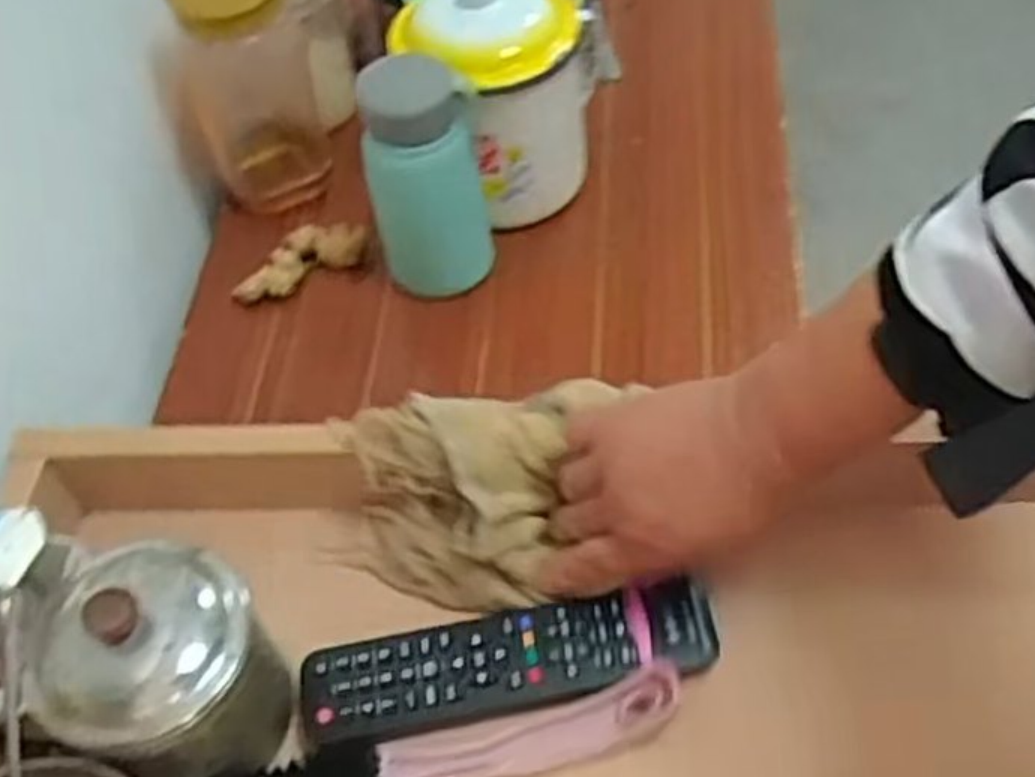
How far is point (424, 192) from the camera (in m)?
0.688
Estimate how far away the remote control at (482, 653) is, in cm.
52.3
